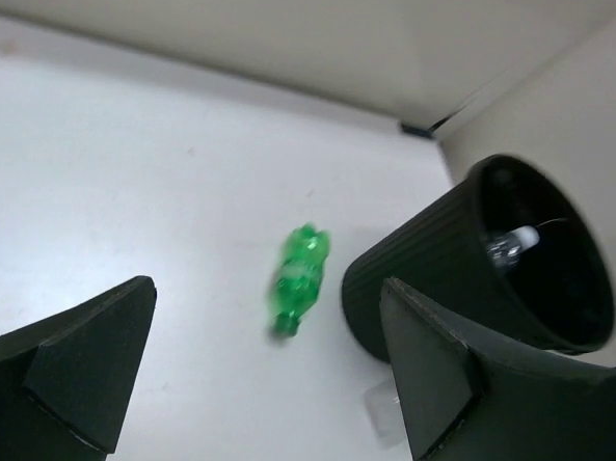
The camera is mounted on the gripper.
claw tip to the green bottle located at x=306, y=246 distance (m)	0.42
